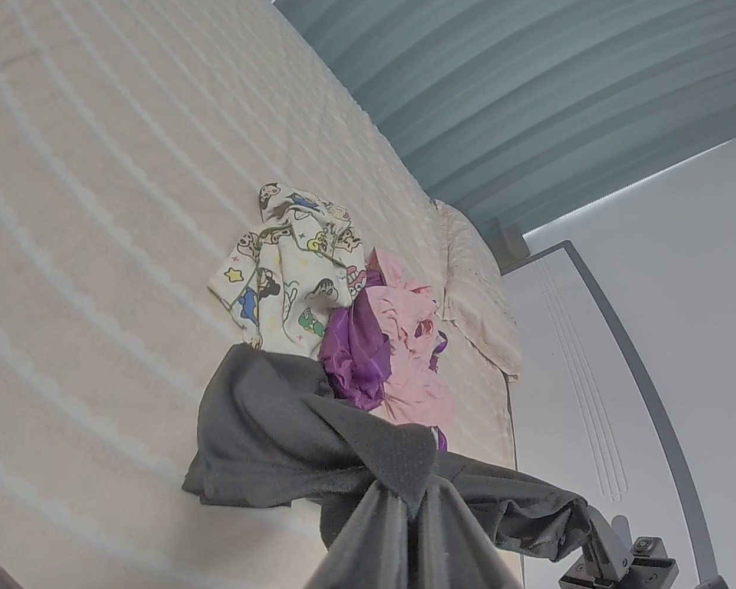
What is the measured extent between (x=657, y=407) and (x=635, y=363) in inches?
6.29

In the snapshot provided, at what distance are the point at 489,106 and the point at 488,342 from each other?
113.7 cm

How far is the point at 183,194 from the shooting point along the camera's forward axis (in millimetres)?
354

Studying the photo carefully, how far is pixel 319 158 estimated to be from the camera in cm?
66.8

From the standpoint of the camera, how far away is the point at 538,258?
1300 mm

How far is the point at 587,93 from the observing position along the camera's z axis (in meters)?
1.085

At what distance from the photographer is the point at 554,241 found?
4.479 feet

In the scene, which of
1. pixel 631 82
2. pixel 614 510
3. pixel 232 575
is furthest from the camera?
pixel 631 82

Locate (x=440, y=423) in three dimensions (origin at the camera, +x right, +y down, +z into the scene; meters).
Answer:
(0.134, 0.243, 0.534)

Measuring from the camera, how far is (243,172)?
45.6cm

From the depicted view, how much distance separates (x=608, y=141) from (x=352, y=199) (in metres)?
1.445

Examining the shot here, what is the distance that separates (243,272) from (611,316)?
3.476 ft

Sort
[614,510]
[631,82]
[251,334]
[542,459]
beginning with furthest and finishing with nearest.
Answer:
[631,82] > [542,459] > [614,510] > [251,334]

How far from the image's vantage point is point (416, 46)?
3.865ft

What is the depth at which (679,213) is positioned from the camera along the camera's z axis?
891mm

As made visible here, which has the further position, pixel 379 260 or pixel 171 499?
pixel 379 260

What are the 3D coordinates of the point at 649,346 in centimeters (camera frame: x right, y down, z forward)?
(82.3, 13.8, 66.0)

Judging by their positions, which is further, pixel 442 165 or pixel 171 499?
pixel 442 165

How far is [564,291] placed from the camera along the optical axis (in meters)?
1.036

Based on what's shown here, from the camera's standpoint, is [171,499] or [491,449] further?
[491,449]

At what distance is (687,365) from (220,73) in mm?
1303

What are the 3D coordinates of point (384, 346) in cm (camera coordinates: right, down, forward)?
(2.1, 6.8, 39.8)

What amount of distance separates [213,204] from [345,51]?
135.8cm
